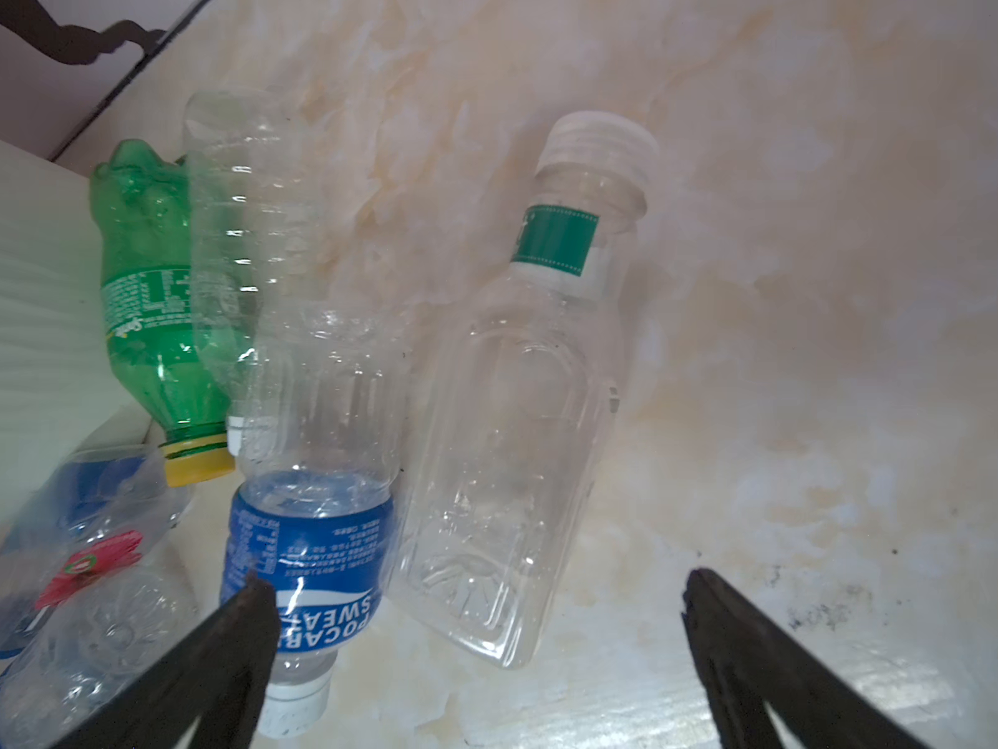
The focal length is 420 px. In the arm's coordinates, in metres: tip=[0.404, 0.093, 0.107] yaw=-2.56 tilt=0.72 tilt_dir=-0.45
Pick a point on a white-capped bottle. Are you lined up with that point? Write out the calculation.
White-capped bottle: at (520, 500)
Spot straight below the gripper: (526, 546)
Gap right in the picture ~ -0.002 m
Gap up in the picture ~ 0.013 m
Picture right, in the arm's axes = (cos(yaw), sin(yaw)) = (cos(-2.56), sin(-2.56)) = (-0.836, -0.549)
Picture up, in the arm's axes = (-sin(yaw), cos(yaw)) = (0.549, -0.836)
Move = gap right * picture right + gap up * picture up = -0.002 * (-0.836, -0.549) + 0.013 * (0.549, -0.836) = (0.009, -0.010) m
Target = tip + move = (0.404, 0.093) + (0.009, -0.010) = (0.413, 0.083) m
Distance to move = sqrt(0.009**2 + (-0.010)**2) = 0.013 m
Lined up (within 0.02 m)? 0.013 < 0.02, so yes
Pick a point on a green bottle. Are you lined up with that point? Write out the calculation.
Green bottle: at (138, 185)
Spot straight below the gripper: (526, 546)
Gap right in the picture ~ -0.190 m
Gap up in the picture ~ 0.144 m
Picture right, in the arm's axes = (cos(yaw), sin(yaw)) = (cos(-2.56), sin(-2.56)) = (-0.836, -0.549)
Picture up, in the arm's axes = (-sin(yaw), cos(yaw)) = (0.549, -0.836)
Move = gap right * picture right + gap up * picture up = -0.190 * (-0.836, -0.549) + 0.144 * (0.549, -0.836) = (0.238, -0.016) m
Target = tip + move = (0.404, 0.093) + (0.238, -0.016) = (0.642, 0.077) m
Distance to move = sqrt(0.238**2 + (-0.016)**2) = 0.239 m
Lined up (within 0.02 m)? 0.239 >= 0.02, so no
